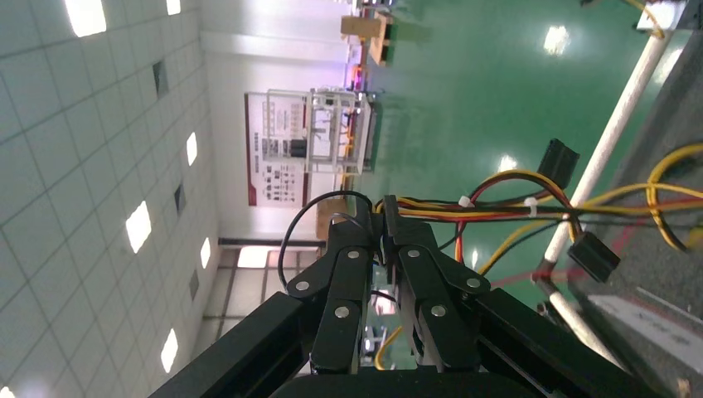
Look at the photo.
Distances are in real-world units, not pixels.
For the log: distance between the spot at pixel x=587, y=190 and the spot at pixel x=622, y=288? ~21.3 cm
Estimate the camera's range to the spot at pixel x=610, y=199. ~78.9 cm
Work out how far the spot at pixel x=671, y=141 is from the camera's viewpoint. ~65.4 cm
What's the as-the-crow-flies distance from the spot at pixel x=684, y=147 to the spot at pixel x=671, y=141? ~2.5 cm
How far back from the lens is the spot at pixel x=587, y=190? ~77.8 cm
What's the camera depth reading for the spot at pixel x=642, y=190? ~71.2 cm
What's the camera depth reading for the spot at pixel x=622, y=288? ~73.9 cm
